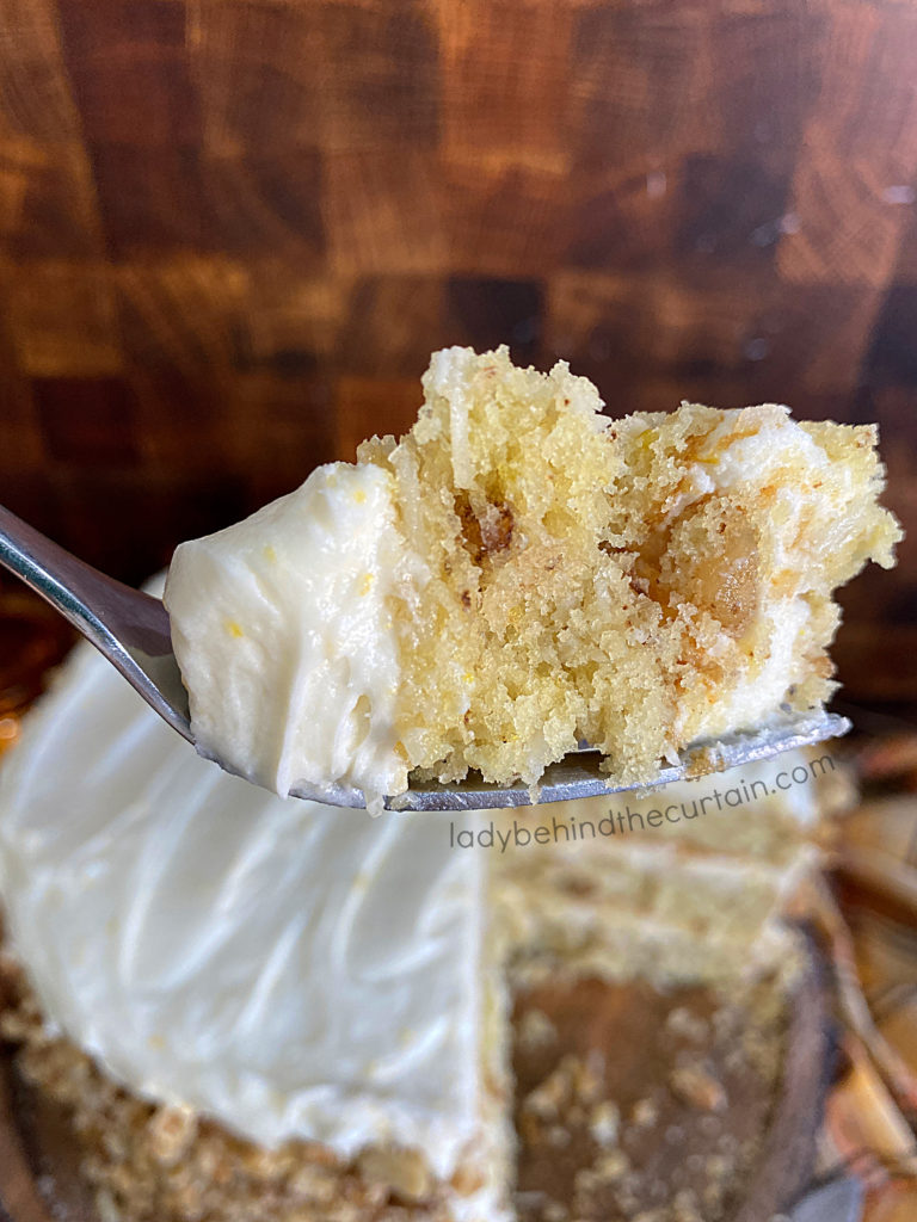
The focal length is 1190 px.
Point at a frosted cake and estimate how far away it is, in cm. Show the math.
Position in the image: (525, 587)
Edges: (177, 654), (886, 513)
Apparent span = √((886 - 177)² + (654 - 513)²) = 723 px
Physical span ≈ 6.4 cm
Distance = focal length × physical span / apparent span = 1190 × 6.4 / 723 = 10.5 cm
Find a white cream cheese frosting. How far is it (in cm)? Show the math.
Position in the image: (300, 637)
Edges: (285, 796), (317, 468)
Apparent span = √((317 - 285)² + (796 - 468)²) = 330 px
Physical span ≈ 2.8 cm
Distance = focal length × physical span / apparent span = 1190 × 2.8 / 330 = 10.1 cm
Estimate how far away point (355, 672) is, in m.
0.10
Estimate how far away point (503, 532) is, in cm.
10.2
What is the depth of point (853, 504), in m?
0.11
